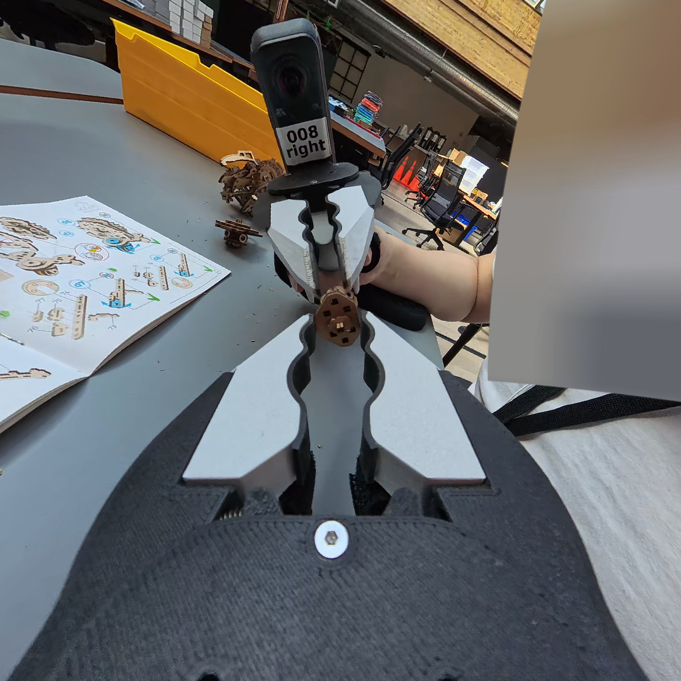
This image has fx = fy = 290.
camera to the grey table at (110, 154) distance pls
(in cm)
It's roughly 33.7 centimeters from the lens.
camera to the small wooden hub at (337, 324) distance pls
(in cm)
It's roughly 14.6 centimeters from the lens.
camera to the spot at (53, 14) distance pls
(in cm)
It's roughly 180.3 centimeters from the lens.
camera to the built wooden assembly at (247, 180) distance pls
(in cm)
It's roughly 37.4 centimeters from the lens.
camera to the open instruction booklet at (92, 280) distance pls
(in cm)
It's roughly 19.1 centimeters from the lens.
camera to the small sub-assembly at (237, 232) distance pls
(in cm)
It's roughly 29.5 centimeters from the lens.
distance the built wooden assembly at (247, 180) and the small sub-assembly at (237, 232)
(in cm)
About 12.6 centimeters apart.
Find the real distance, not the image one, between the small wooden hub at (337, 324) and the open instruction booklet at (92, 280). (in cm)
~17.4 centimeters
